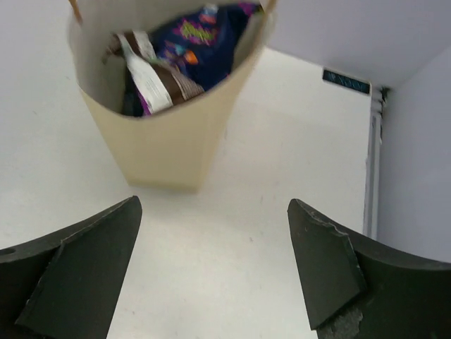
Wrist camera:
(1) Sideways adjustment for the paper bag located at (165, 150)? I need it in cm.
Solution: left 5.7
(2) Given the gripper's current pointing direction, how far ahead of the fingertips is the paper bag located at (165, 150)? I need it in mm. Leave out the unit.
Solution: 118
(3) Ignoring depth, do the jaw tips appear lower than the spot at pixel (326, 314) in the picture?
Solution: no
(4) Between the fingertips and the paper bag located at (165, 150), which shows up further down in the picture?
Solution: the fingertips
